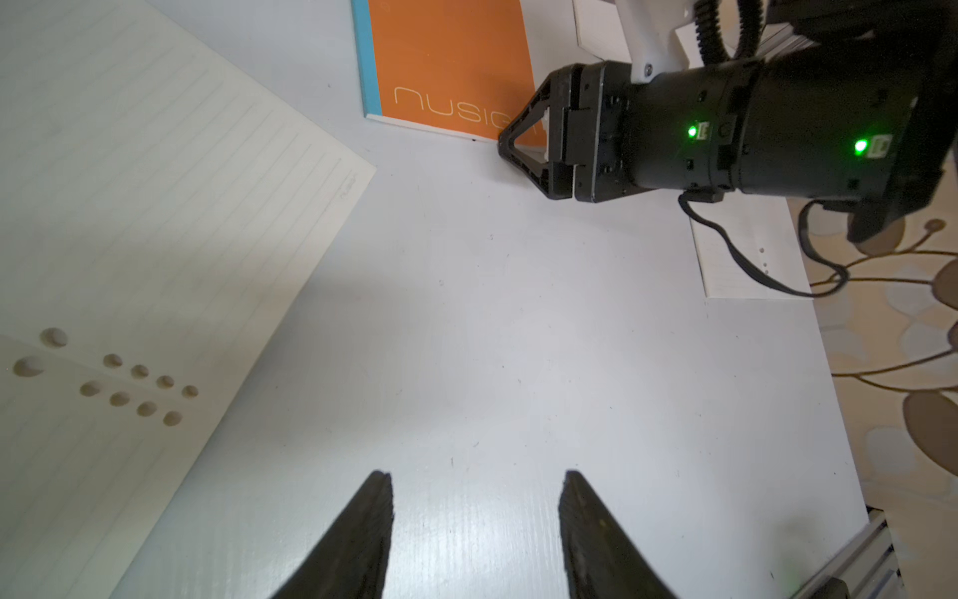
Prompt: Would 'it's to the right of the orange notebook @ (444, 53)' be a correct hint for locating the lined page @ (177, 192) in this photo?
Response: No.

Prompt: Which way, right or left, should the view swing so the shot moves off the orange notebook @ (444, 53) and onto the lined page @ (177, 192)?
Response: Left.

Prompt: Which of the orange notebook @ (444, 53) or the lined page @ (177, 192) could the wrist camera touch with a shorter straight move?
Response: The lined page.

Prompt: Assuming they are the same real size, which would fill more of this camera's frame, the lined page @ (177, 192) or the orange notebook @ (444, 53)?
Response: The lined page.

